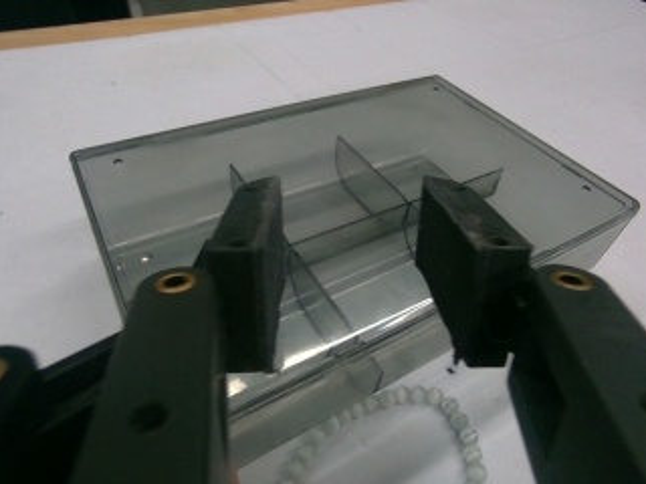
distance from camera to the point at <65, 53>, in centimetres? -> 33.0 cm
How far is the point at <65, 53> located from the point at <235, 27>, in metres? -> 0.142 m
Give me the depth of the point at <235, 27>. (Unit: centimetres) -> 39.5 cm
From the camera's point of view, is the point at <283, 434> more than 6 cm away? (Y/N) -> Y
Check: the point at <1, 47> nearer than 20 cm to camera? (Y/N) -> N
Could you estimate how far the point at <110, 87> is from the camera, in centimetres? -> 29.8 cm
